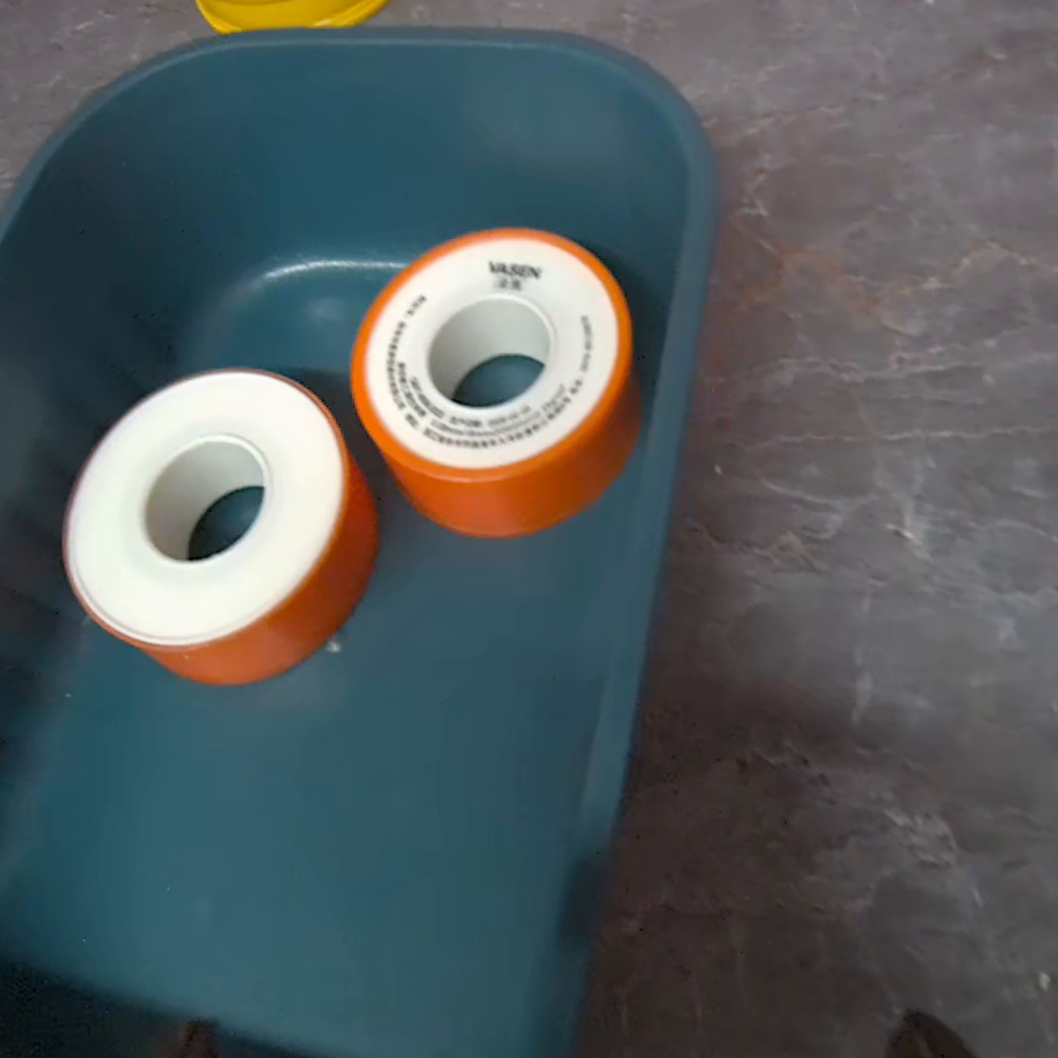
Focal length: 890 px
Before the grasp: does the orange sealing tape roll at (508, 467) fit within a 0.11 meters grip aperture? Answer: Yes
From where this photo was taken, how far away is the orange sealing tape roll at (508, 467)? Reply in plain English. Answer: In this image, the depth of the orange sealing tape roll at (508, 467) is roughly 0.202 meters.
